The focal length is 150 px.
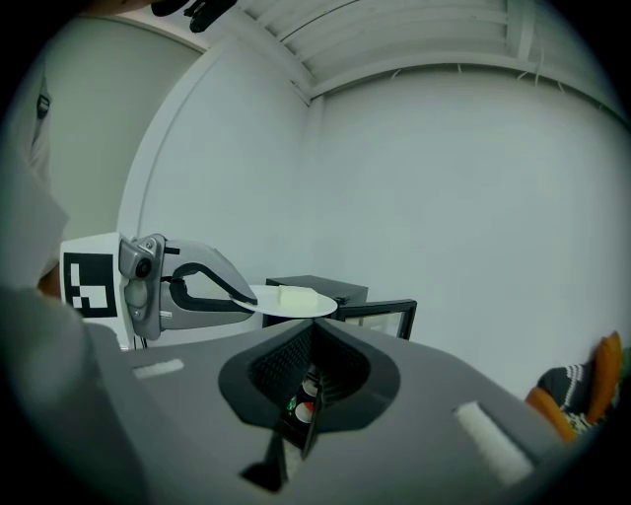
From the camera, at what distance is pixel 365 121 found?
2.994ft

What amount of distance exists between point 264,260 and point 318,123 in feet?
4.17

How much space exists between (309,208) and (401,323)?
937 mm

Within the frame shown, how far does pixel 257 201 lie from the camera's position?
0.89 m

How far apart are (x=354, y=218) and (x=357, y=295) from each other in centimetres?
51.4

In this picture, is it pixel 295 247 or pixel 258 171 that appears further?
pixel 295 247

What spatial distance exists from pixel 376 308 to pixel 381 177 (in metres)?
0.78

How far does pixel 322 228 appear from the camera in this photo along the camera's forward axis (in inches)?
41.07

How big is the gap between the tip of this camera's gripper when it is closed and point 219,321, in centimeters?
9.8

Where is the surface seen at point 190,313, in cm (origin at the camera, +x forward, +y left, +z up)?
(11.6, 12.5, -6.4)

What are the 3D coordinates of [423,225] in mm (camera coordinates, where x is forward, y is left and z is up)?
(698, -580, 129)

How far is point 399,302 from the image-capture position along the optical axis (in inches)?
20.52

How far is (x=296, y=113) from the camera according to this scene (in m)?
1.06

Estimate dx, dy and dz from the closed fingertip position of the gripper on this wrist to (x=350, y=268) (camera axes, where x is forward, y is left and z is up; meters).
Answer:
(0.816, -0.225, -0.070)

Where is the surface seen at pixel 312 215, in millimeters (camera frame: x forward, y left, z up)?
(1094, 29, 252)

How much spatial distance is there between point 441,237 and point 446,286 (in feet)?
0.84

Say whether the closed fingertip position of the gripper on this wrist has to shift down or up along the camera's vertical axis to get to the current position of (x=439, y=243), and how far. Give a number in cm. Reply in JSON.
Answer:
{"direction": "up", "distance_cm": 8.5}

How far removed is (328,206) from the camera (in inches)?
40.59

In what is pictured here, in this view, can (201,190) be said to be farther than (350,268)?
No

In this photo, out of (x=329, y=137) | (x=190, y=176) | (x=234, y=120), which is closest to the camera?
(x=190, y=176)

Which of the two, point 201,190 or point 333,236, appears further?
point 333,236

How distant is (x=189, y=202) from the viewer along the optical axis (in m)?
0.58

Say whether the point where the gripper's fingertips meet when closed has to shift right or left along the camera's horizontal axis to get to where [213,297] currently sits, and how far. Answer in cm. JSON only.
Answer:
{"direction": "left", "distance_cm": 55.5}

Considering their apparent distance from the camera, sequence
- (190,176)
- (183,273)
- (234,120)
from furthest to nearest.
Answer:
1. (234,120)
2. (190,176)
3. (183,273)

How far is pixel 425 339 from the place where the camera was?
0.64m

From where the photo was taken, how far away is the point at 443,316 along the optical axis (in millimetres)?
601

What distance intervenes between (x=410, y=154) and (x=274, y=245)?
1.08 metres
